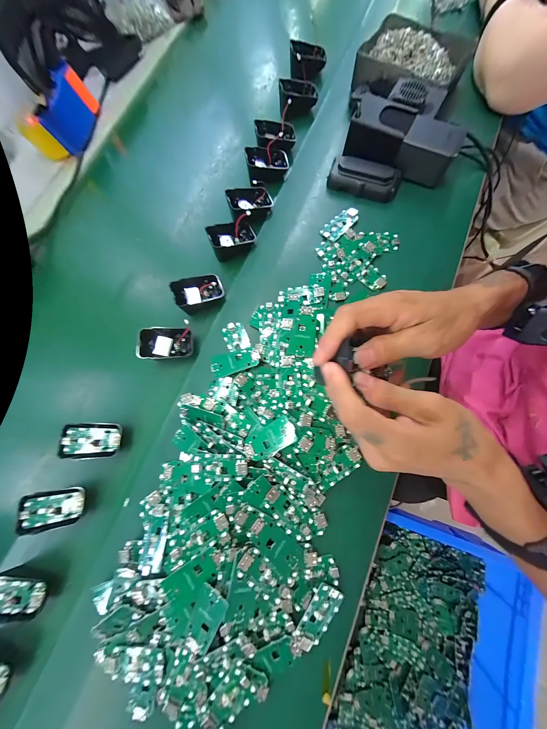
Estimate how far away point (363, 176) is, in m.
0.345
